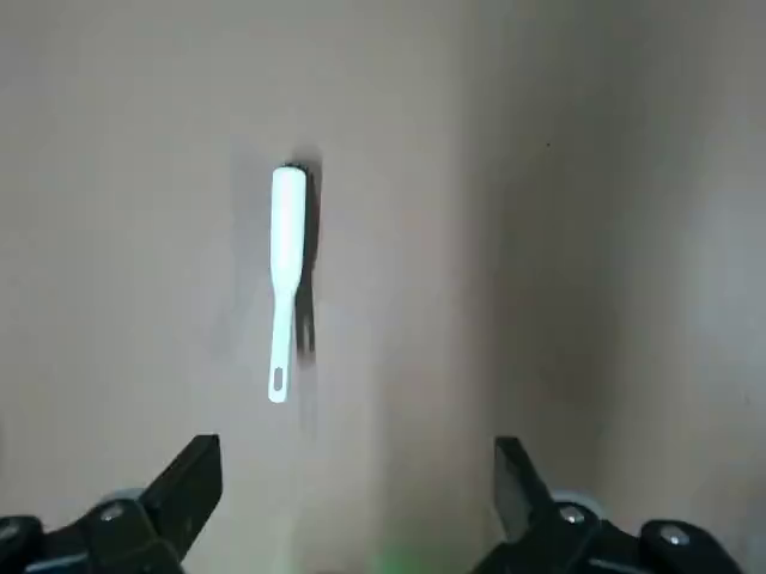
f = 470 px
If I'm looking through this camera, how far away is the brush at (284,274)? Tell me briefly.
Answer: Estimated at 56.3 centimeters.
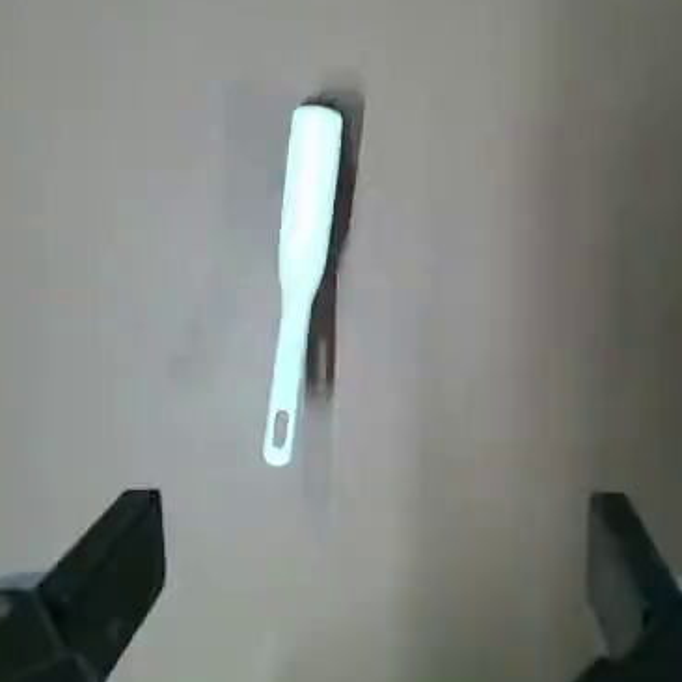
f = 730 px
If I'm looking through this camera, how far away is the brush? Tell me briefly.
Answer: Estimated at 57.0 centimeters.
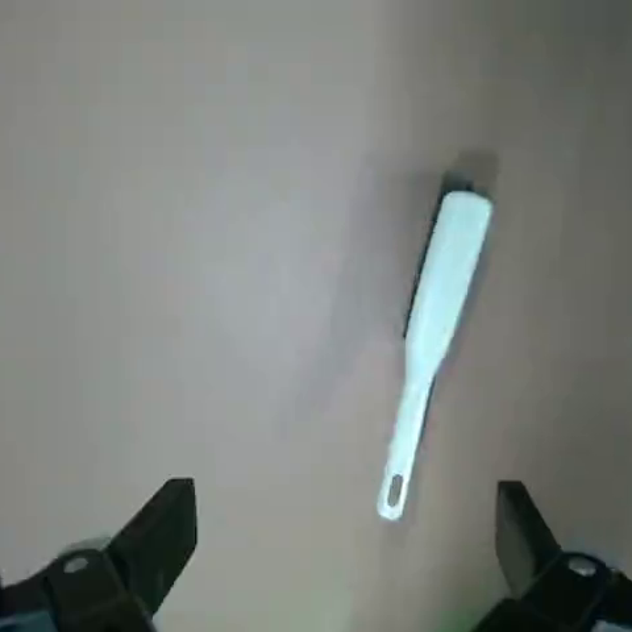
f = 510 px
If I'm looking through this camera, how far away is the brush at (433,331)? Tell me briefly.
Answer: Estimated at 44.0 centimeters.
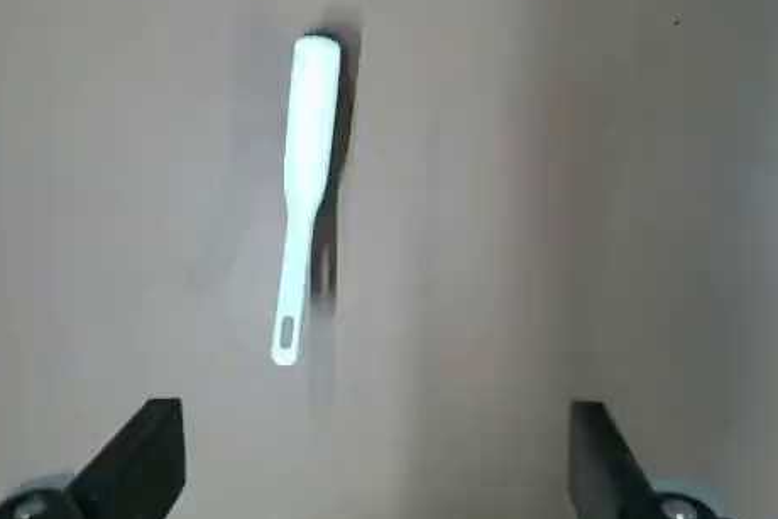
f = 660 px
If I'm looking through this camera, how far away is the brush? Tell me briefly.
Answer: Estimated at 56.7 centimeters.
